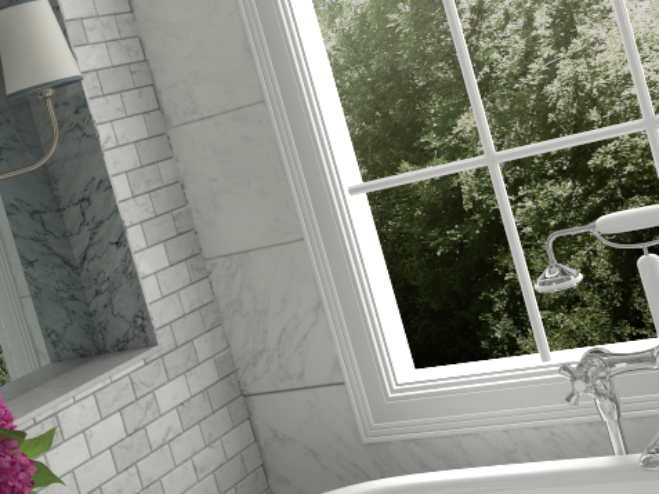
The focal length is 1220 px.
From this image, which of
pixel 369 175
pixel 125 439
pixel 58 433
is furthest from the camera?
pixel 369 175

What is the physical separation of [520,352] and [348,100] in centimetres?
215

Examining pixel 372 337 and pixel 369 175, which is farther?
pixel 369 175

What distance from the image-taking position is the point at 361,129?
28.7 ft

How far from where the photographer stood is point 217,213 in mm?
3237

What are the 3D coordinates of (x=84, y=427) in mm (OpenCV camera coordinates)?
(-559, 410, 2816)

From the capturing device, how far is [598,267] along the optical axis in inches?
322

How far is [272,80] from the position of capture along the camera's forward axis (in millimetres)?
3050

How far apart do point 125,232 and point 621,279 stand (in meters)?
5.63

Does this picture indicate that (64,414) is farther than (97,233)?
No

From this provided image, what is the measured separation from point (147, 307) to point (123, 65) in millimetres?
632

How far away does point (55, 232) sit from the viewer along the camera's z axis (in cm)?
310

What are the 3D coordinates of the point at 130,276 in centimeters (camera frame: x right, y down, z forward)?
(-50, 7, 307)

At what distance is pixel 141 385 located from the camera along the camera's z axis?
9.85ft

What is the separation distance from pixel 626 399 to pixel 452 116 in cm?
572

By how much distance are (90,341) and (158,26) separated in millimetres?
838

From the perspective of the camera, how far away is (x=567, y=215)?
8.18 metres

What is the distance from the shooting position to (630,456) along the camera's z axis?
260cm

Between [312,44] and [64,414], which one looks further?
[312,44]

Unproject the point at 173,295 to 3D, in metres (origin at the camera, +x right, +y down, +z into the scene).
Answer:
(-0.40, 0.13, 3.16)

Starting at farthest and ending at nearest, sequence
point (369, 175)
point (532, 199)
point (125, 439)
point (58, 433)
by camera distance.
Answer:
1. point (369, 175)
2. point (532, 199)
3. point (125, 439)
4. point (58, 433)

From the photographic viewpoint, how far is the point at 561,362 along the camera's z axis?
9.46ft

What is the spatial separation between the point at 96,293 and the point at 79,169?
0.32 meters
